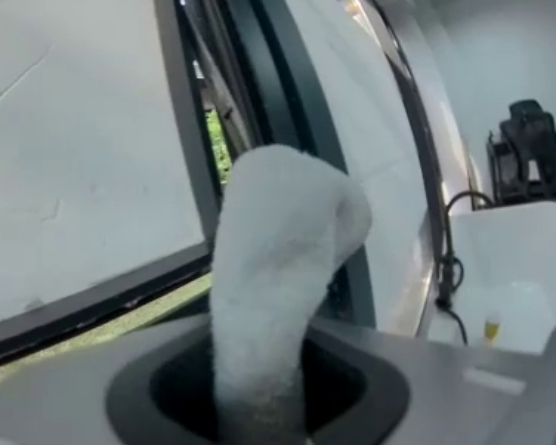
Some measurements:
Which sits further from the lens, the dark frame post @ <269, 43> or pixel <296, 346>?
the dark frame post @ <269, 43>

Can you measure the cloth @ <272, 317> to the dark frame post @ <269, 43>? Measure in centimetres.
22.9 centimetres

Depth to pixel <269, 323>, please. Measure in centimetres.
8.5 centimetres

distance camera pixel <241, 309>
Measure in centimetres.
8.5 centimetres

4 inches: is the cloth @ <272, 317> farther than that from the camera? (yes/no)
no

